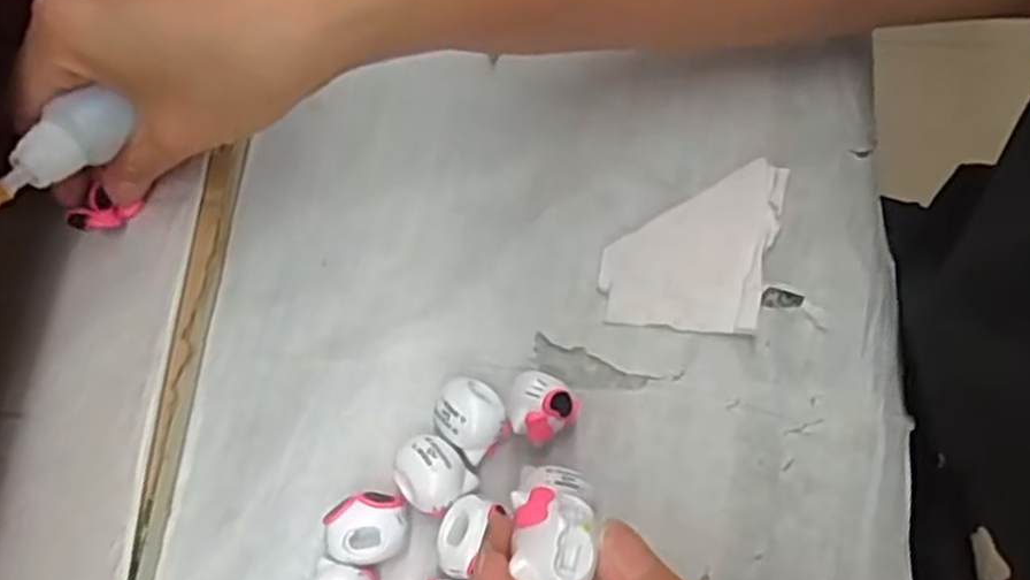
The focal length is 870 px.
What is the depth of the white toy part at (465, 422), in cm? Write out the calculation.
Edges: (442, 388), (497, 444)
Real size ≈ 2.6 cm
Apparent size = √((497 - 442)² + (444 - 388)²) = 78 px
Depth = focal length · real size / apparent size = 870 · 2.6 / 78 = 29.0 cm
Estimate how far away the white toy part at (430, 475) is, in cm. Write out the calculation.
Edges: (405, 443), (452, 504)
Real size ≈ 2.5 cm
Apparent size = √((452 - 405)² + (504 - 443)²) = 77 px
Depth = focal length · real size / apparent size = 870 · 2.5 / 77 = 28.2 cm
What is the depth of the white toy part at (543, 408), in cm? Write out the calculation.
Edges: (541, 371), (541, 446)
Real size ≈ 2.5 cm
Apparent size = 446 - 371 = 75 px
Depth = focal length · real size / apparent size = 870 · 2.5 / 75 = 29.0 cm
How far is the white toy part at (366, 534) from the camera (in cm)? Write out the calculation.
Edges: (323, 528), (409, 528)
Real size ≈ 2.7 cm
Apparent size = 409 - 323 = 86 px
Depth = focal length · real size / apparent size = 870 · 2.7 / 86 = 27.3 cm
